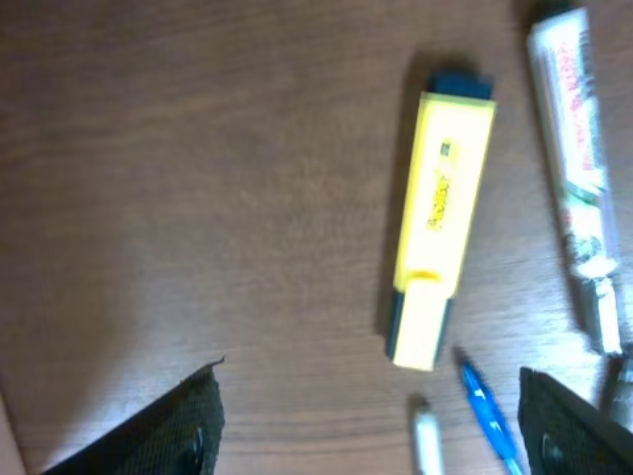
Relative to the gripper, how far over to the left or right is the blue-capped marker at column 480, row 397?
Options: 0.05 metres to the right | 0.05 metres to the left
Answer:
0.05 metres to the right
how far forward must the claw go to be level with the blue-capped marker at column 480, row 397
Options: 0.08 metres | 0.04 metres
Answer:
0.08 metres
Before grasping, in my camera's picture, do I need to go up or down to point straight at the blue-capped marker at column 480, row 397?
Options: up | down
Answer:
down
